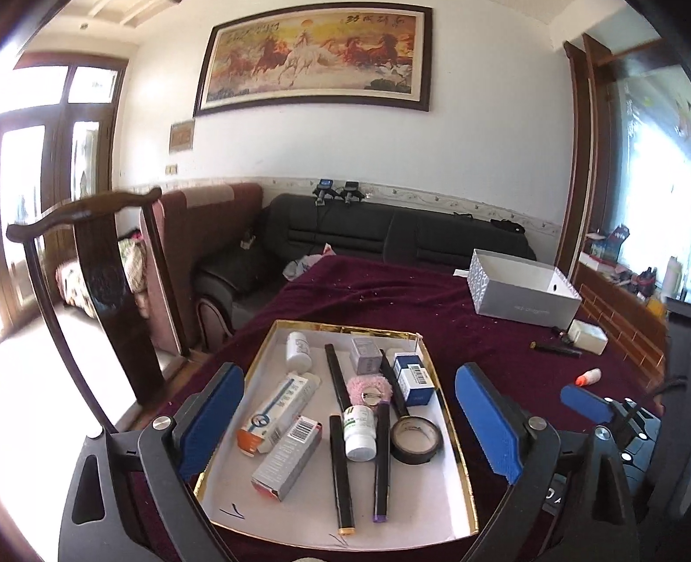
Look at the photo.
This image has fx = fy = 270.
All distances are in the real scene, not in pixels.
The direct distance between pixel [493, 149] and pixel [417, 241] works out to 88 centimeters.
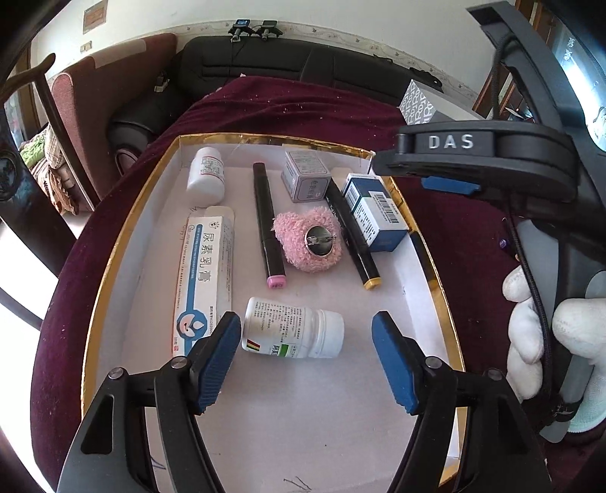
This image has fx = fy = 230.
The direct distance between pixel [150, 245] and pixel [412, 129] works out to 20 centimeters.
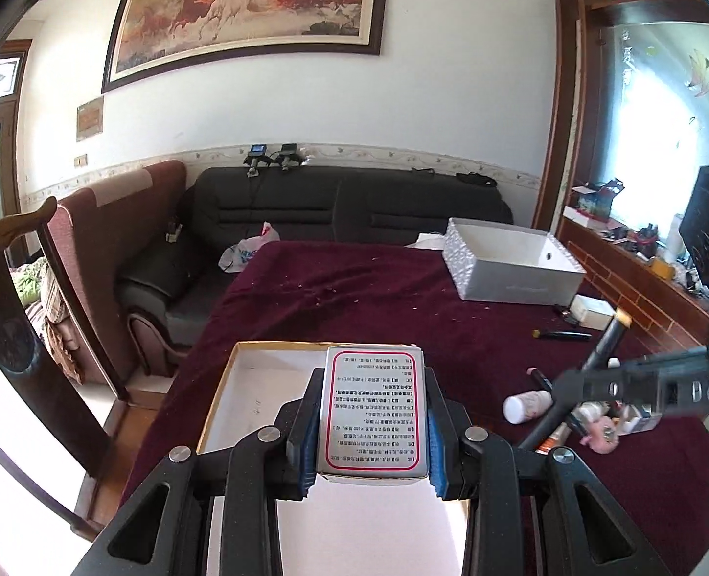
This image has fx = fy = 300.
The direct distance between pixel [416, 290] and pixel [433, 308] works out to 6 centimeters.
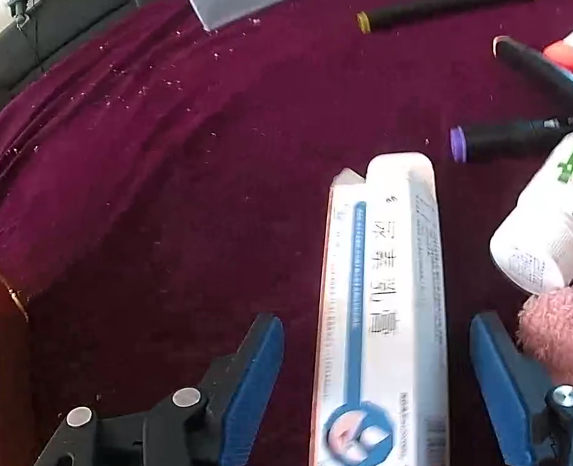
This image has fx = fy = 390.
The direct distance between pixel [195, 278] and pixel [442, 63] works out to 17 centimeters.
